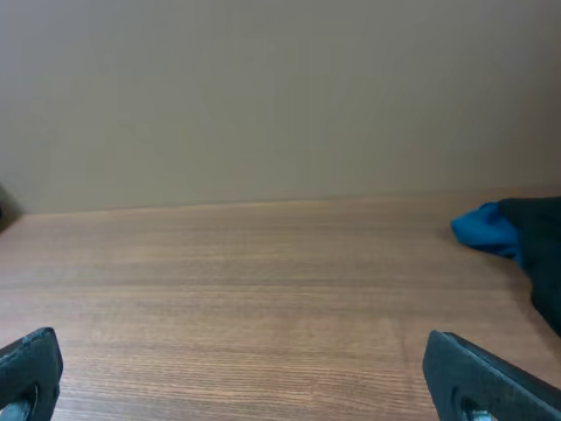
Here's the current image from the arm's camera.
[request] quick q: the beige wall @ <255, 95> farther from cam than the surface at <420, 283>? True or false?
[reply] True
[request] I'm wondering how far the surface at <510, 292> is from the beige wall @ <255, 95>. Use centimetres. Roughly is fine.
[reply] Approximately 40cm
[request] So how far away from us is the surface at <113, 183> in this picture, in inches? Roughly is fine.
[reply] Approximately 25in
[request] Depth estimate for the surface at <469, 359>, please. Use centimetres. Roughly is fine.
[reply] Approximately 8cm
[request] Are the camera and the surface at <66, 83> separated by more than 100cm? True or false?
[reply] False
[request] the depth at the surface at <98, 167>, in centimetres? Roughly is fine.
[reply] Approximately 63cm
